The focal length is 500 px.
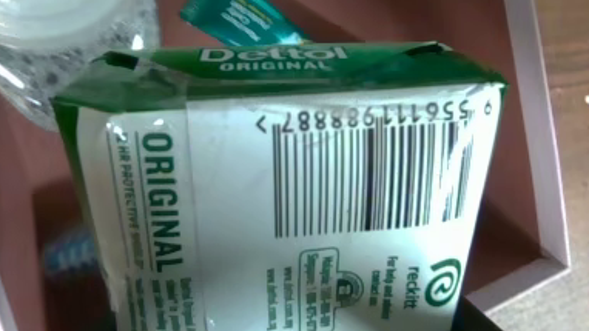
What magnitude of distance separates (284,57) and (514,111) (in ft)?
0.53

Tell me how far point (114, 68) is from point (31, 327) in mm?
123

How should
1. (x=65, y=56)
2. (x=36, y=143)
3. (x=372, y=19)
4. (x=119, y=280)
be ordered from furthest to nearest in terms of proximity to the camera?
1. (x=372, y=19)
2. (x=36, y=143)
3. (x=65, y=56)
4. (x=119, y=280)

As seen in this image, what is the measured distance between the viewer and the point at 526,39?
186 mm

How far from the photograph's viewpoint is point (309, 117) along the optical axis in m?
0.06

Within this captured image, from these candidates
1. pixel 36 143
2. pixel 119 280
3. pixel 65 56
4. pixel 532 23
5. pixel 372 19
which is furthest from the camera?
pixel 372 19

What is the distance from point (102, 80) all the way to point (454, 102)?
43 millimetres

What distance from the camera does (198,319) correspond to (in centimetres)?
6.8

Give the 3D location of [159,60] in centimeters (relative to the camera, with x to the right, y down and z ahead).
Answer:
(-1.9, -1.4, 6.8)

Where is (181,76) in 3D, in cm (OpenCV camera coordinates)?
(-1.4, -1.1, 6.2)

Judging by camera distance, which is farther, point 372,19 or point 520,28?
point 372,19

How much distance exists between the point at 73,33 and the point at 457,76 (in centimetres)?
8.0

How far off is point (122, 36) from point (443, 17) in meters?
0.16

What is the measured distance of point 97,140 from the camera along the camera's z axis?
0.06 metres

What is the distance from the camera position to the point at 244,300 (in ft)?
0.22

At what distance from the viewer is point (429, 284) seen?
0.07 metres

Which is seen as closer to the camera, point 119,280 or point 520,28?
point 119,280

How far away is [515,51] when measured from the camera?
191 millimetres

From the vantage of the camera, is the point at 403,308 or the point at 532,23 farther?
the point at 532,23

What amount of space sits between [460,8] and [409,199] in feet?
0.58

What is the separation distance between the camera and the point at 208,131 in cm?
5.7

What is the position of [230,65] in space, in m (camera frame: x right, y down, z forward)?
(-0.009, -0.013, 0.066)

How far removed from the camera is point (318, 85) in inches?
2.36
